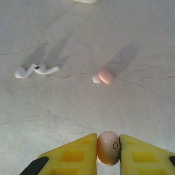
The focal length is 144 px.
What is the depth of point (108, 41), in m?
0.193
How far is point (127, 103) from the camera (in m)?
0.199
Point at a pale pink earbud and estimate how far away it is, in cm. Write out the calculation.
Pixel: (108, 144)
Edge pixels: (108, 165), (109, 131)
Size in the image = √((109 - 108)² + (165 - 131)²) = 34 px
Real size ≈ 2.0 cm
Depth = focal length · real size / size in the image = 144 · 2.0 / 34 = 8.5 cm
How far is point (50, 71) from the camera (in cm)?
19.7
